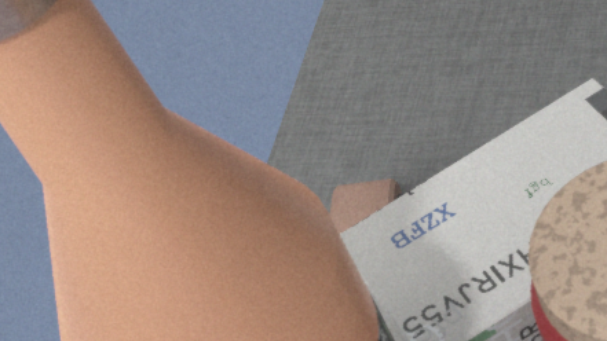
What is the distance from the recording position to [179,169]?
284 millimetres

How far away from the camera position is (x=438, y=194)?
1.523 ft

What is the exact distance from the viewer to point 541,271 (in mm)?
359

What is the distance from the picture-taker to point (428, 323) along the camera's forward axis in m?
0.427

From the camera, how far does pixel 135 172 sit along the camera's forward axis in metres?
0.277

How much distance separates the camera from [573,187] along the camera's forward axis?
37.5cm
